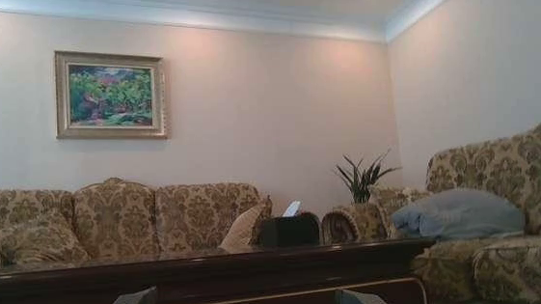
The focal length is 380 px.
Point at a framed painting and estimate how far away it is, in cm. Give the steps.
Position in the image: (110, 94)
Endpoints: (56, 94), (165, 94)
Apparent size = 165 − 56 = 109 px
True size ≈ 80.0 cm
Depth = focal length × true size / apparent size = 380 × 80.0 / 109 = 278.9 cm
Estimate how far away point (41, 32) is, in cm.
278.1
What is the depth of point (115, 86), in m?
2.886
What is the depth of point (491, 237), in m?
1.480
